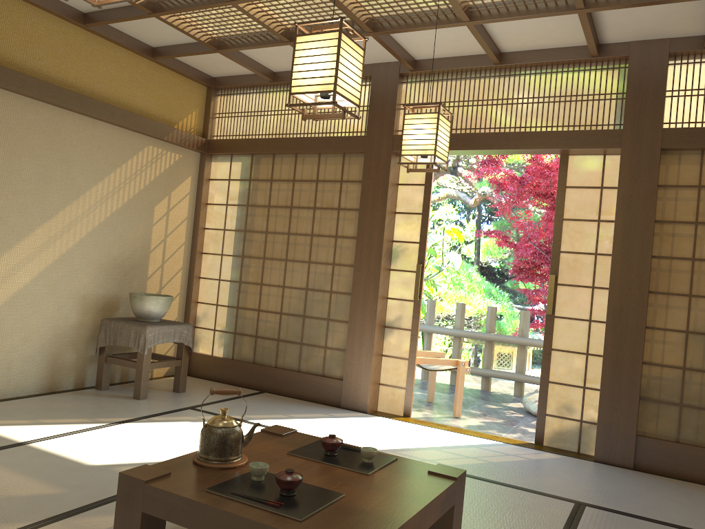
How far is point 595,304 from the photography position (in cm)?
455

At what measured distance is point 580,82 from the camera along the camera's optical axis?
4590mm

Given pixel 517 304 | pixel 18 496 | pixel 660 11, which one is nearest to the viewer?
pixel 18 496

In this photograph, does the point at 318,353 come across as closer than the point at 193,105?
Yes

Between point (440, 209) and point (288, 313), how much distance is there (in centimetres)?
607

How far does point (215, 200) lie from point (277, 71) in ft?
4.58

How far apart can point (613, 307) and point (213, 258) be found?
146 inches

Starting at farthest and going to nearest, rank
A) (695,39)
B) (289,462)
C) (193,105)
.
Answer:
(193,105), (695,39), (289,462)

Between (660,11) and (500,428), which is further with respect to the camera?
(500,428)

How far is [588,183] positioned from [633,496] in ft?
7.32

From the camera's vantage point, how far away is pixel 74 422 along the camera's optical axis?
13.2ft

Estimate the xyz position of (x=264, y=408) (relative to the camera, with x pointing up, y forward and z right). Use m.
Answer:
(-1.17, 4.94, -0.71)

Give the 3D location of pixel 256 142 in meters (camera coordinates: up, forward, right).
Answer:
(1.16, 5.84, -0.92)

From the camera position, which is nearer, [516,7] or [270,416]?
[516,7]

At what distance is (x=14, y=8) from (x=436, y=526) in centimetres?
441

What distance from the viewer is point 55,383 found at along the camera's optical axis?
4.89 m

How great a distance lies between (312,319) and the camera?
554cm

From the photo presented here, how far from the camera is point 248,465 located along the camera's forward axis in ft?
8.08

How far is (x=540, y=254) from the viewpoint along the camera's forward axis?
7676mm

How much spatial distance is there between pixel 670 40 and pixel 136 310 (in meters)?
4.52

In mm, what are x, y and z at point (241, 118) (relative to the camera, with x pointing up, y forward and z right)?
(1451, 6056, -1103)

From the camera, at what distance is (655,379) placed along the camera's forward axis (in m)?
4.24

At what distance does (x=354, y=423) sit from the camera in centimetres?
472
